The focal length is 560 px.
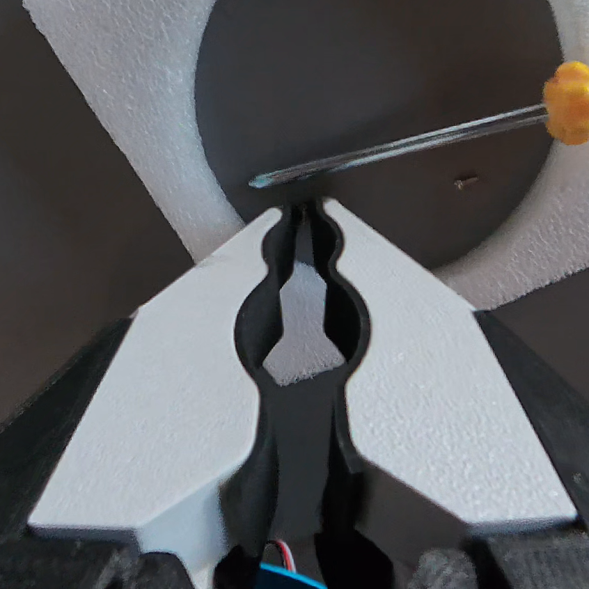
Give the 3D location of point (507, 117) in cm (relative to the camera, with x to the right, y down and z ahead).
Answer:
(4.8, -4.1, 12.3)

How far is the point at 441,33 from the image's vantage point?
5.04 inches

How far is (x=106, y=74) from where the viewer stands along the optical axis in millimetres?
123

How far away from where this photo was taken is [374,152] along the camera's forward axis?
0.135 metres

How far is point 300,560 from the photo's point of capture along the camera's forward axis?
0.231 meters

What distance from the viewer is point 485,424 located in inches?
3.03

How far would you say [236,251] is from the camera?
0.371 ft

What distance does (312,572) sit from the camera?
23.5 cm

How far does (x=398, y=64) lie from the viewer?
0.132 meters

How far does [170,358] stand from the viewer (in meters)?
0.089
